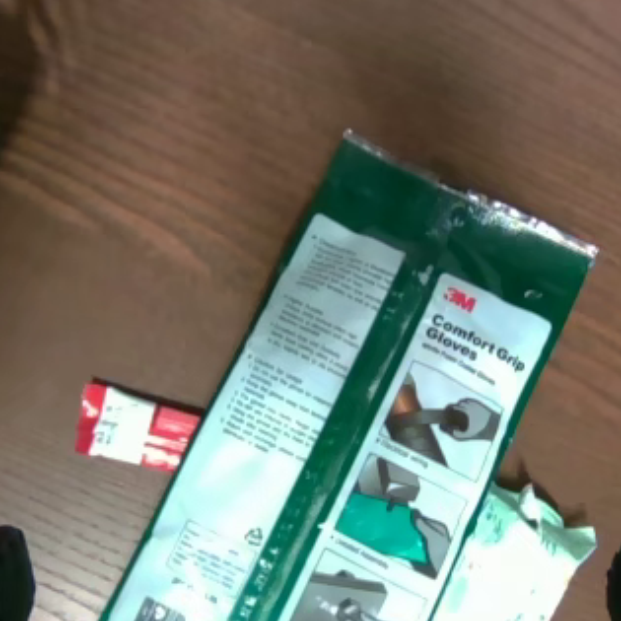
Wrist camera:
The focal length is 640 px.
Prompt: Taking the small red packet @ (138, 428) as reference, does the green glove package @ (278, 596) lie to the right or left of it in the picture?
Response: right

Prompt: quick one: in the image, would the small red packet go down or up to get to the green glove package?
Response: down

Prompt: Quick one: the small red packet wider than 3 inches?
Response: nope

